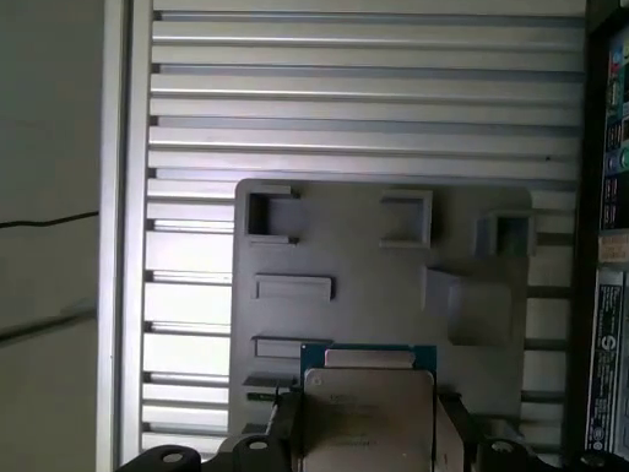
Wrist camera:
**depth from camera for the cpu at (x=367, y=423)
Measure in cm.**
15.4 cm

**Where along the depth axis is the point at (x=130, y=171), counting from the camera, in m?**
0.380 m

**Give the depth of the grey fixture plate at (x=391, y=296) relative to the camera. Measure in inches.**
13.9 in

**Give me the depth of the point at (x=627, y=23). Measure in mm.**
310 mm

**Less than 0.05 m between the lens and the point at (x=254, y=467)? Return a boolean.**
False

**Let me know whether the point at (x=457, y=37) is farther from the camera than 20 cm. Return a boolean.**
True

